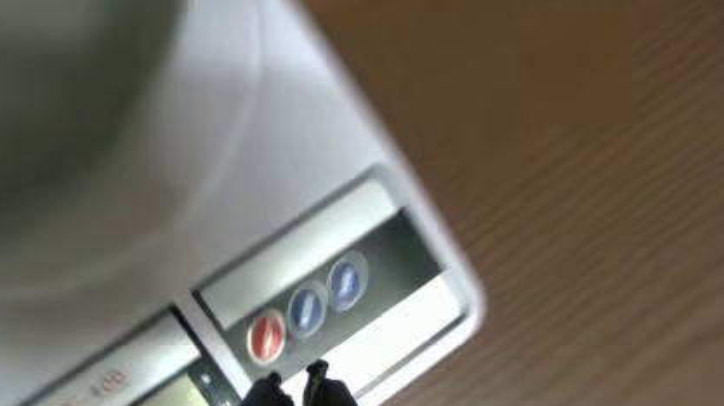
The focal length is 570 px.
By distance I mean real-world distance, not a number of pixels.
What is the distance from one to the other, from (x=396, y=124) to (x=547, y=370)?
0.101 metres

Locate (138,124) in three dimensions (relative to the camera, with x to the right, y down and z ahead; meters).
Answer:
(-0.061, -0.022, 0.148)

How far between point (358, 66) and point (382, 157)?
0.136 ft

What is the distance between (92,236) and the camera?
15.0cm

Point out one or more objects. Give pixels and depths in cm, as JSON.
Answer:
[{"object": "red button", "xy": [266, 337], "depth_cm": 16.5}, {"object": "scale", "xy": [334, 162], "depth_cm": 17.1}]

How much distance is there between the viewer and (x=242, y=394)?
0.163 m

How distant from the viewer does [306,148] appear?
0.555 feet

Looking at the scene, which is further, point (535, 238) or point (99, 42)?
point (535, 238)

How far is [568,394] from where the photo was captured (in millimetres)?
203

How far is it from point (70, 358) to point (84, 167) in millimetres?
55

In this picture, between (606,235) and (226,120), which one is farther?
(606,235)

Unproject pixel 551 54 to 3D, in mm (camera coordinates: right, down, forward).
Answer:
(68, -54, 215)

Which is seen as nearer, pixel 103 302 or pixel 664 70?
pixel 103 302

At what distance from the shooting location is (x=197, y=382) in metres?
0.159

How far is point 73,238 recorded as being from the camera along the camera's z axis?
0.486 ft

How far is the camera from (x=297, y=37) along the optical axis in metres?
0.172

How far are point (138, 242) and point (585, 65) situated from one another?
0.170 meters

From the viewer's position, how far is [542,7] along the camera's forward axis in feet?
0.707
